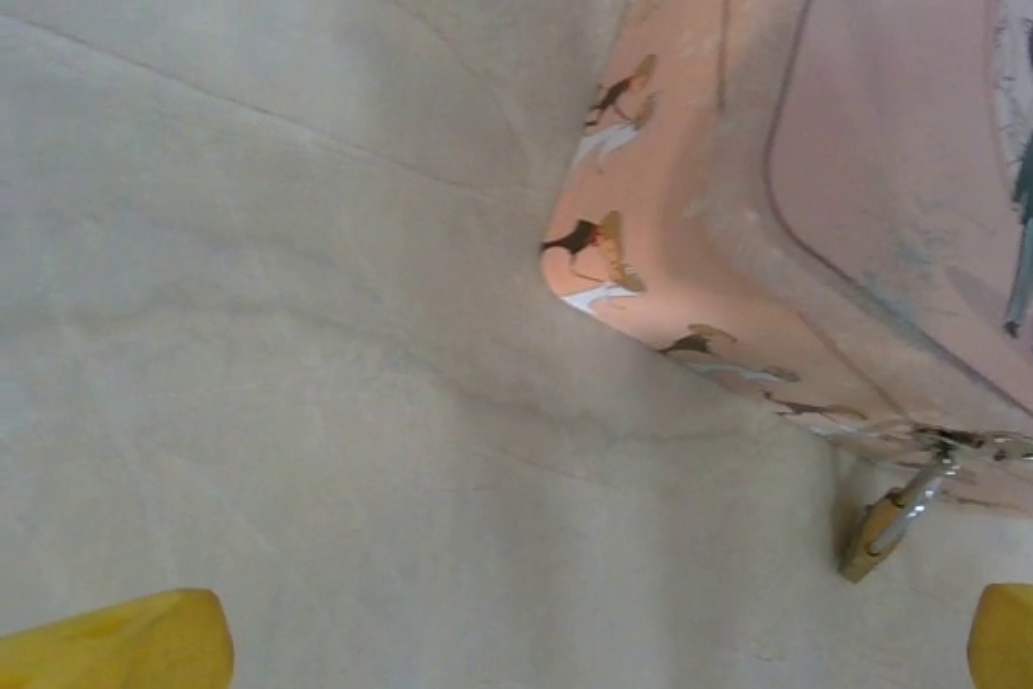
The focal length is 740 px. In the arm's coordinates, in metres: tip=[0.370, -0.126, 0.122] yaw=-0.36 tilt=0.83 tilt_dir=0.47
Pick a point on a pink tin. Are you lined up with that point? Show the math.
Pink tin: at (904, 177)
Spot straight below the gripper: (339, 542)
Offset right in the image ≈ 0.093 m
Offset up in the image ≈ 0.081 m
Image right, in the arm's axes = (cos(yaw), sin(yaw)) = (cos(-0.36), sin(-0.36)) = (0.936, -0.352)
Image up, in the arm's axes = (-sin(yaw), cos(yaw)) = (0.352, 0.936)
Move = offset right × image right + offset up × image up = 0.093 × (0.936, -0.352) + 0.081 × (0.352, 0.936) = (0.116, 0.043) m
New position = tip + move = (0.370, -0.126) + (0.116, 0.043) = (0.486, -0.083) m
Length of the move = √(0.116² + 0.043²) = 0.124 m
Lined up (within 0.02 m)? 0.124 ≥ 0.02, so no
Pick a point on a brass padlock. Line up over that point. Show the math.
Brass padlock: at (877, 531)
Spot straight below the gripper: (339, 542)
Offset right in the image ≈ 0.171 m
Offset up in the image ≈ -0.008 m
Image right, in the arm's axes = (cos(yaw), sin(yaw)) = (cos(-0.36), sin(-0.36)) = (0.936, -0.352)
Image up, in the arm's axes = (-sin(yaw), cos(yaw)) = (0.352, 0.936)
Move = offset right × image right + offset up × image up = 0.171 × (0.936, -0.352) + (-0.008) × (0.352, 0.936) = (0.157, -0.068) m
New position = tip + move = (0.370, -0.126) + (0.157, -0.068) = (0.527, -0.194) m
Length of the move = √(0.157² + (-0.068)²) = 0.171 m
Already lined up (within 0.02 m)? 0.171 ≥ 0.02, so no
